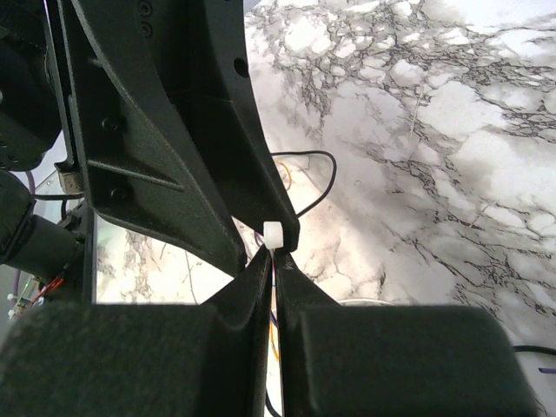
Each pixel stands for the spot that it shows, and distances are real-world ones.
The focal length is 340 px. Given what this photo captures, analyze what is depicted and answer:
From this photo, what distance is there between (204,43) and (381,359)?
14.1 cm

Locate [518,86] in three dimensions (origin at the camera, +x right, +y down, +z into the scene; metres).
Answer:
(0.160, -0.083, 0.227)

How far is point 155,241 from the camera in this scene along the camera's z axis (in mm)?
349

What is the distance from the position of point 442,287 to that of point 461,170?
0.257ft

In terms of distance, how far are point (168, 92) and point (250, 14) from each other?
0.48 meters

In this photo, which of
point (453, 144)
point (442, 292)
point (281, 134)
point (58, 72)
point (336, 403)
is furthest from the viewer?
point (281, 134)

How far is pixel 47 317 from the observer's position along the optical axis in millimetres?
33

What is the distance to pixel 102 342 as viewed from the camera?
3.1 cm

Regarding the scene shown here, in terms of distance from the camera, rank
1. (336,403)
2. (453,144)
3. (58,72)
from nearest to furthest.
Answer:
(336,403), (58,72), (453,144)

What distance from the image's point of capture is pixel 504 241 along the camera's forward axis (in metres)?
0.18

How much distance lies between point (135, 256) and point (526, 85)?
364 millimetres

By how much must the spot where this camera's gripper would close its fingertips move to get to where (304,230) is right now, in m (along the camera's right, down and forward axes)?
(0.024, -0.003, 0.108)

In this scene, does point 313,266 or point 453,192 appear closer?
point 453,192

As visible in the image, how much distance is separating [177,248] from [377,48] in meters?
0.27

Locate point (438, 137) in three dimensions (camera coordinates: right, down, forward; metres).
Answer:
(0.112, -0.051, 0.239)

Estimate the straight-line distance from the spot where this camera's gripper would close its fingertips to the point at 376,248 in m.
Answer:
0.10

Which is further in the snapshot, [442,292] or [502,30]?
[502,30]

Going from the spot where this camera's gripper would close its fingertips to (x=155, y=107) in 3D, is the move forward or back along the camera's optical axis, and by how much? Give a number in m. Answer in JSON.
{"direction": "back", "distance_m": 0.039}

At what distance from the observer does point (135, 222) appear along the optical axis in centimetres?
13.7

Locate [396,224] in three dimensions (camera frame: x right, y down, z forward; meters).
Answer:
(0.075, 0.009, 0.220)

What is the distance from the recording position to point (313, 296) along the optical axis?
0.286 ft

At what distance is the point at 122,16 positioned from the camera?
0.10 m

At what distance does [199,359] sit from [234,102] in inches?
4.76

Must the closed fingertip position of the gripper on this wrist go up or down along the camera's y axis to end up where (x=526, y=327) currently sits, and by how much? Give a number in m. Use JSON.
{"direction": "down", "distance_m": 0.037}

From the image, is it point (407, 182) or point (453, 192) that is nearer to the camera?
point (453, 192)

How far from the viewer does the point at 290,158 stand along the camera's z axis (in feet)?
1.01

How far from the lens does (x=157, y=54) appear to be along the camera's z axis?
0.439 ft
